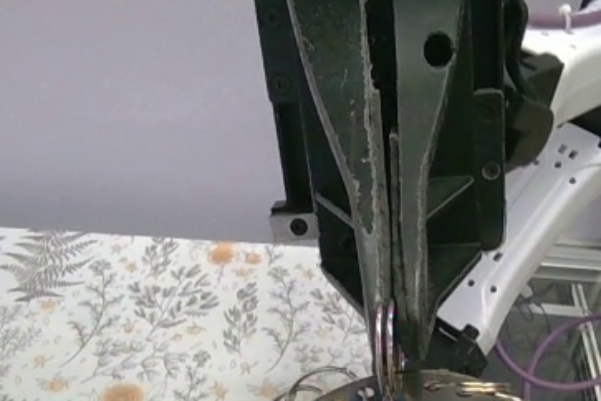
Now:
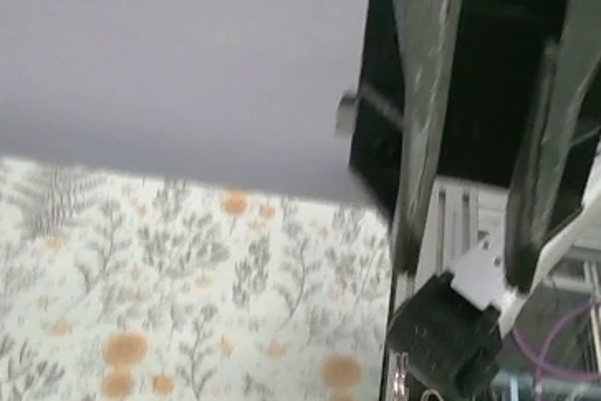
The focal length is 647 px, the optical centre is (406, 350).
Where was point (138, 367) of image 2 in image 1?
out of view
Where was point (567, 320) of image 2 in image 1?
[552, 337]
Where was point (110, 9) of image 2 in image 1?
[91, 79]
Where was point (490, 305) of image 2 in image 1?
[468, 326]
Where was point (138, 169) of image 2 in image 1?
[126, 229]
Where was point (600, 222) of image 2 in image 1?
[577, 244]
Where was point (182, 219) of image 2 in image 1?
[171, 271]
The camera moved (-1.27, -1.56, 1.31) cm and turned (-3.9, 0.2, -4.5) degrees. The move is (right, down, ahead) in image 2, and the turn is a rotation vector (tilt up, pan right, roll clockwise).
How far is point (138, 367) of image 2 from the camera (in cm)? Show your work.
Match in image 1: out of view, so can't triangulate
Depth by eye: about 59.2 cm
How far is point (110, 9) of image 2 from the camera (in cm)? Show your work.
Match in image 1: (91, 79)
Lens distortion: small
Without the rotation = (91, 79) rotated by (3.9, -0.2, 4.5) degrees = (102, 0)
Parallax in y = 0 - 9 = -9 px, too small to triangulate
Depth by eye: about 65.0 cm
